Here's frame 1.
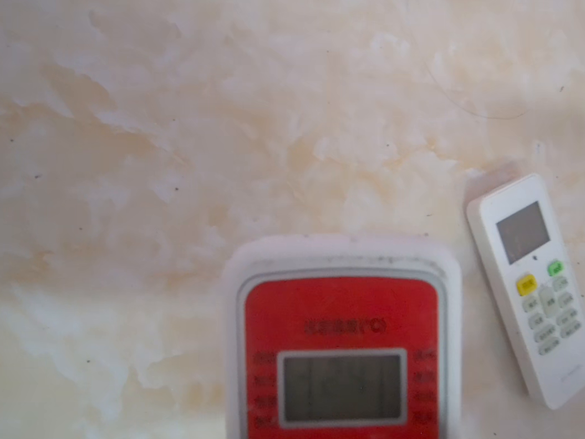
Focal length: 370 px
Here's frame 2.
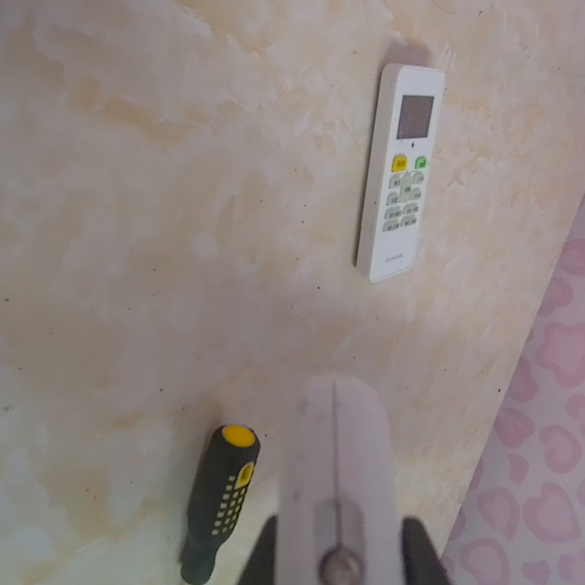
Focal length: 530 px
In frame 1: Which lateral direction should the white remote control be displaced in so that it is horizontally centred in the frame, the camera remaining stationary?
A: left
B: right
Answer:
A
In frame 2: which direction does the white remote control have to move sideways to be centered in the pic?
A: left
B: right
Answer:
A
